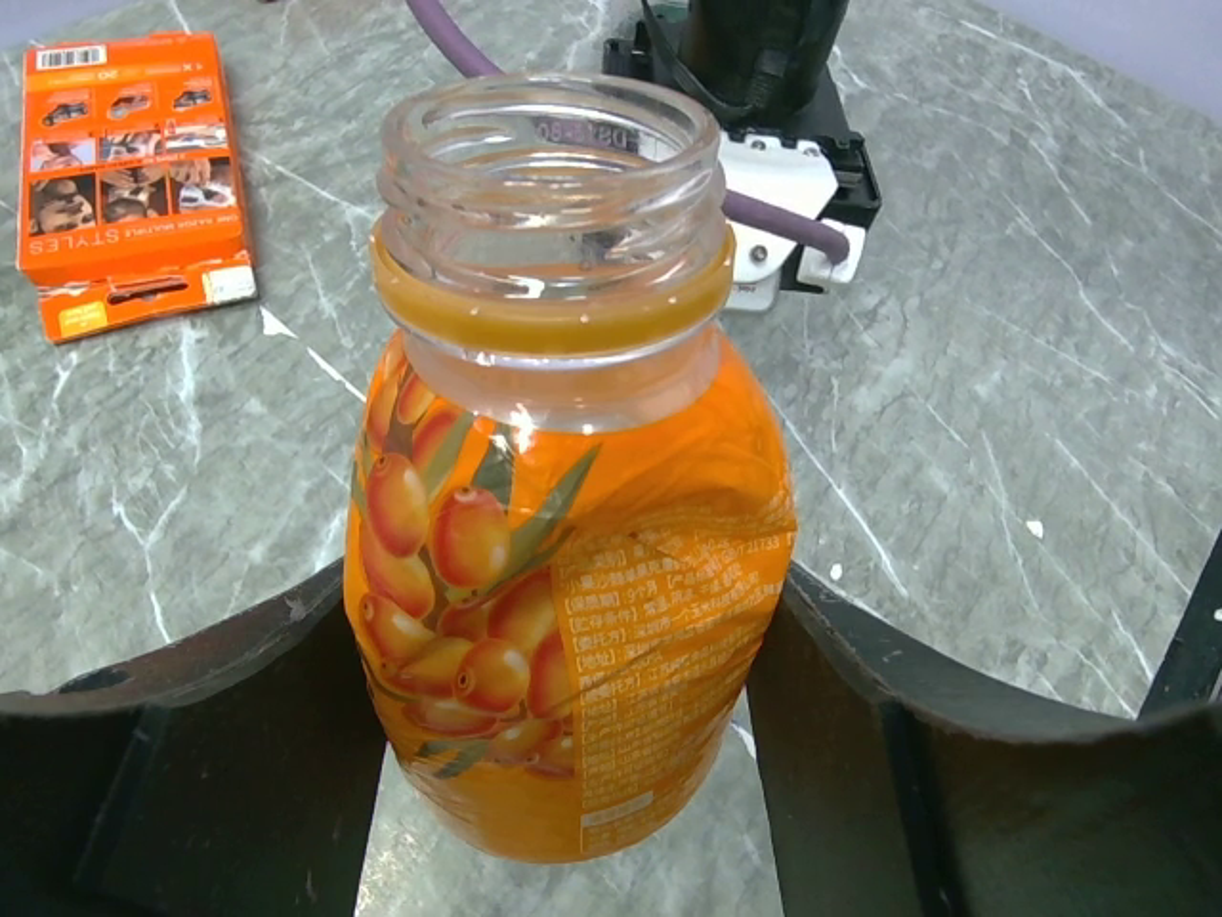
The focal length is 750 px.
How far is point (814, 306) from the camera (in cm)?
41.3
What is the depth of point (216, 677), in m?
0.077
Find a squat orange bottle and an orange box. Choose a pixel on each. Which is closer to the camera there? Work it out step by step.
Squat orange bottle: pixel (564, 575), depth ≈ 8.4 cm
Orange box: pixel (134, 182), depth ≈ 37.5 cm
Comparison: 8.4 < 37.5
Closer to the camera: squat orange bottle
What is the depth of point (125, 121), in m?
0.397
